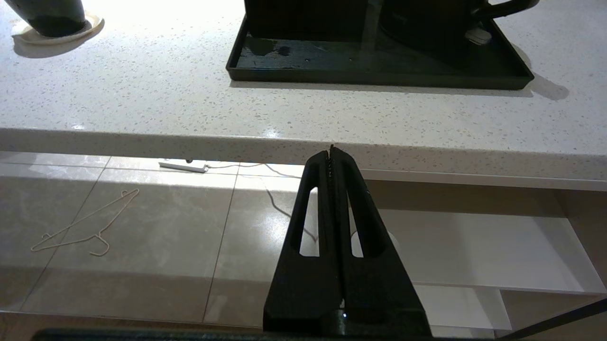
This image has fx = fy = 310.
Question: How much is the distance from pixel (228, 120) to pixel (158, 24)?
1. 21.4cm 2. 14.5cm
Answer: 1

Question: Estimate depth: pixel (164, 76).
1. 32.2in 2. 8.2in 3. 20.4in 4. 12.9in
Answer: 4

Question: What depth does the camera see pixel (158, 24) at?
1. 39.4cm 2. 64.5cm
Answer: 1

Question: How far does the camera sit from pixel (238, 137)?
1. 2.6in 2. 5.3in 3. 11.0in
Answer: 3

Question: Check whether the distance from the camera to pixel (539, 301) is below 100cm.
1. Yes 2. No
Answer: 1

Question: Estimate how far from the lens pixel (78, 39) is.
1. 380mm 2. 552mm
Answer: 1

